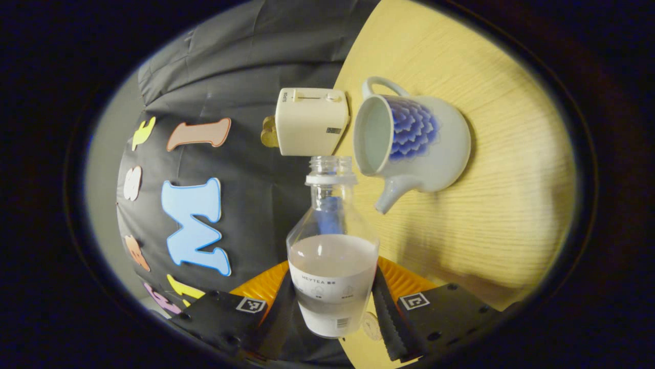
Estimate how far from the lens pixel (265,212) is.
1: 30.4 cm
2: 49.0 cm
2
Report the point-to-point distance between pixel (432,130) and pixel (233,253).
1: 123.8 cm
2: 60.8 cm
2
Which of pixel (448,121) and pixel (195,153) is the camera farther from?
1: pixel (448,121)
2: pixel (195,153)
2
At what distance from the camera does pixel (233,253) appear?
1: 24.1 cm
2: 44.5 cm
2
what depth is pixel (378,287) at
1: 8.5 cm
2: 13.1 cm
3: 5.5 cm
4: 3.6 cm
1
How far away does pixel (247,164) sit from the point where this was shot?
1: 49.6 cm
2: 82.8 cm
1
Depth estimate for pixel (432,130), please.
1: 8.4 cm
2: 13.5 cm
1
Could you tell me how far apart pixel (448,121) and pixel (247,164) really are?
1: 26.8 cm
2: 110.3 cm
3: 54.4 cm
3
